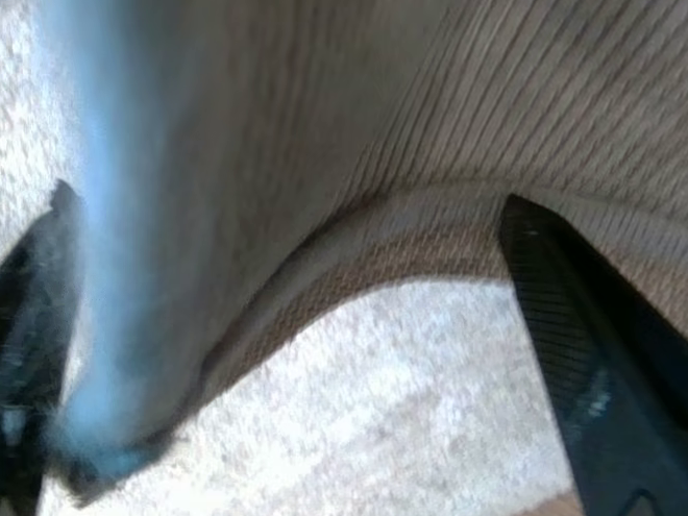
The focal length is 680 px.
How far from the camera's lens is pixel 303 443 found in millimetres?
314

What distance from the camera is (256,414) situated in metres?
0.29

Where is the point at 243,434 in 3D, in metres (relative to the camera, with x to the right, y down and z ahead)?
(-0.046, 0.080, 0.304)

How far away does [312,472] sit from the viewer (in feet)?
1.09

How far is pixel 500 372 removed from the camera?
0.29 metres

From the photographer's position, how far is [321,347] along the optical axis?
0.881ft

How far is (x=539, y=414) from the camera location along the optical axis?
319 millimetres

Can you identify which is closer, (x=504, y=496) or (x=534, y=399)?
(x=534, y=399)

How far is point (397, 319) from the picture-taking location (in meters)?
0.26

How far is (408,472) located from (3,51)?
0.27 m

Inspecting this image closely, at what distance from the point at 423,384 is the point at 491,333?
0.04 metres

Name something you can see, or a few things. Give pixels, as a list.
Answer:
- ribbed backing (563, 60)

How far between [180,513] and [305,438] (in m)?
0.09

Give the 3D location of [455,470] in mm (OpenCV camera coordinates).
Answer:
(53, 106, 347)

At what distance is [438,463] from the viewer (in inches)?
13.39

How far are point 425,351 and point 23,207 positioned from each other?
0.16 m

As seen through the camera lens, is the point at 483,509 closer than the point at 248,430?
No
